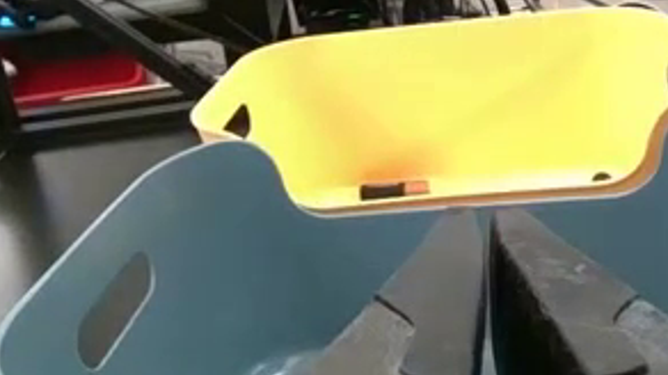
[INFO] Distance (the surface at (88, 204), the surface at (392, 65)): 27.2 centimeters.
[INFO] depth at the surface at (380, 133): 54.2 centimeters.
[INFO] camera-nearest of the surface at (88, 204) and the surface at (392, 65): The surface at (392, 65).
[INFO] the surface at (200, 321) camera range: 34.9 centimeters.
[INFO] the surface at (378, 337) camera depth: 6.9 centimeters.
[INFO] depth reading for the surface at (520, 362): 8.4 centimeters.
